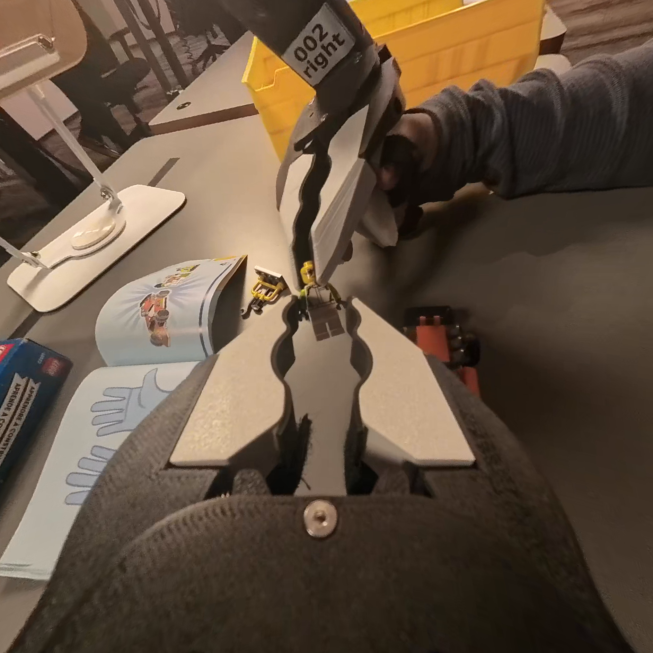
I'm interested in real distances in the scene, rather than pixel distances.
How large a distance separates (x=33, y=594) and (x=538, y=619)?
0.843 ft

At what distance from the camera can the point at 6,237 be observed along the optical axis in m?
2.194

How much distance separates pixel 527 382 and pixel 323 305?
0.424 feet

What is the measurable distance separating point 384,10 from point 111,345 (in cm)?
53.9

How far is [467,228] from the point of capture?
0.244m

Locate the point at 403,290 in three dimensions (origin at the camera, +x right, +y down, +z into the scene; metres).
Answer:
(0.061, -0.029, 0.223)

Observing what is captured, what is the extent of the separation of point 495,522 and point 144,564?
62 mm

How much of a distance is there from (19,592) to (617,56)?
515 millimetres

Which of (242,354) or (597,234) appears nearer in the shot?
(242,354)

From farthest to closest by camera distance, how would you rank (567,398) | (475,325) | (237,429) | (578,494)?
(475,325)
(567,398)
(578,494)
(237,429)

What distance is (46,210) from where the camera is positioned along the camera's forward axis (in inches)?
90.88

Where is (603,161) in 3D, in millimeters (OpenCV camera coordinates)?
(209, -124, 213)

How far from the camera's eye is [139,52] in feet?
11.207

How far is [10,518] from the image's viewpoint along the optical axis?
18.6 centimetres

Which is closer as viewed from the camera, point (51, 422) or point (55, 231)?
point (51, 422)

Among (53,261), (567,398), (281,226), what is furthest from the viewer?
(53,261)

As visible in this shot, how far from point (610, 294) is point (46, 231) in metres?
0.691

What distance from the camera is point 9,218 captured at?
2418mm

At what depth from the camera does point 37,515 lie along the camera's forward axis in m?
0.173

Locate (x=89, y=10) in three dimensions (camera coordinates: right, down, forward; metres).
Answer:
(-1.918, -2.553, 2.258)

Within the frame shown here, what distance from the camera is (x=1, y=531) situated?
0.597 ft

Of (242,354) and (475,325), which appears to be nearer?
(242,354)

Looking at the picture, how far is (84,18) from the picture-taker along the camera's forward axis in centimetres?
196.0
